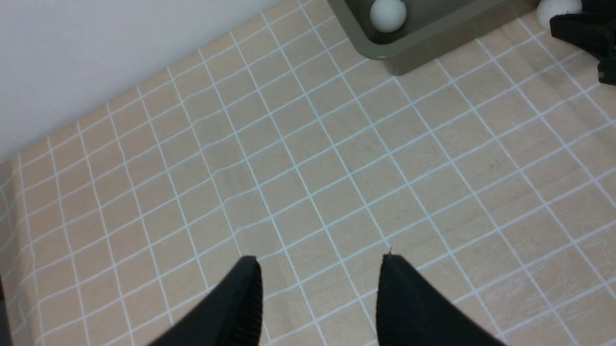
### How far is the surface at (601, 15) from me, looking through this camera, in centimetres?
39.1 cm from the camera.

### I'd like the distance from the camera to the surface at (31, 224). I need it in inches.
Maybe 21.6 in.

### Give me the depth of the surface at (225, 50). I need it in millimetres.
Approximately 565 mm.

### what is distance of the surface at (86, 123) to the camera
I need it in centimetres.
About 58.5 cm.

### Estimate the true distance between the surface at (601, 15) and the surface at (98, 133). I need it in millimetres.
Estimated: 577 mm.

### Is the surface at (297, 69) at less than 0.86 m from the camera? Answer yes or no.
Yes

